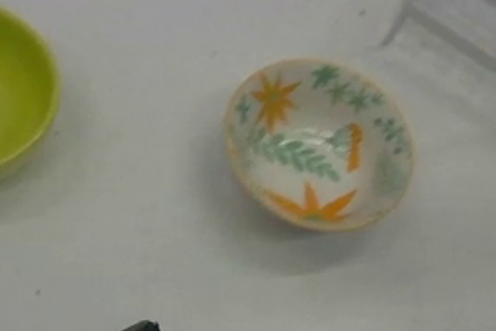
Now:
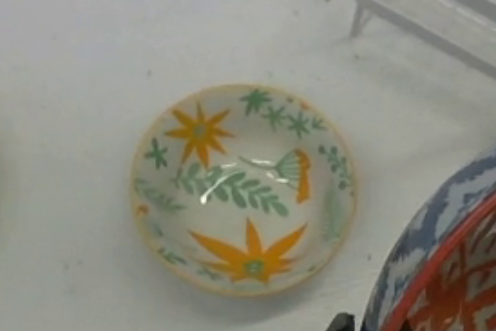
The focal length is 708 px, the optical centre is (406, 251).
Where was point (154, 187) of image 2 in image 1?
[238, 138]
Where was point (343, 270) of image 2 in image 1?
[384, 232]
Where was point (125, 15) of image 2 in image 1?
[193, 4]
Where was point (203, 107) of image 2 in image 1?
[281, 76]
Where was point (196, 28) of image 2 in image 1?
[254, 22]
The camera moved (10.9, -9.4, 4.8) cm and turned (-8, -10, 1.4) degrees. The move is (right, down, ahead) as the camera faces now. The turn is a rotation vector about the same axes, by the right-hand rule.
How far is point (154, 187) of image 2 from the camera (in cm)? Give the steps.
In image 1: (238, 138)
Lens distortion: small
Without the rotation = (238, 138) rotated by (8, 10, -1.4) degrees = (358, 41)
Shift in x = 358 − 154 = 204 px
Pixels from centre = 358 − 406 = -48 px
Depth = (focal length × move right − pixels from centre × move ahead) / shift = (708 × 10.9 − (-48) × 4.8) / 204 = (7717.2 − (-230.4)) / 204 = 7947.6 / 204 = 39.0 cm
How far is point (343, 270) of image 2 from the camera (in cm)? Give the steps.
In image 1: (384, 232)
Lens distortion: small
Without the rotation = (384, 232) rotated by (8, 10, -1.4) degrees = (507, 130)
Shift in x = 507 − 343 = 164 px
Pixels from centre = 507 − 406 = 101 px
Depth = (focal length × move right − pixels from centre × move ahead) / shift = (708 × 10.9 − 101 × 4.8) / 164 = (7717.2 − 484.8) / 164 = 7232.4 / 164 = 44.1 cm
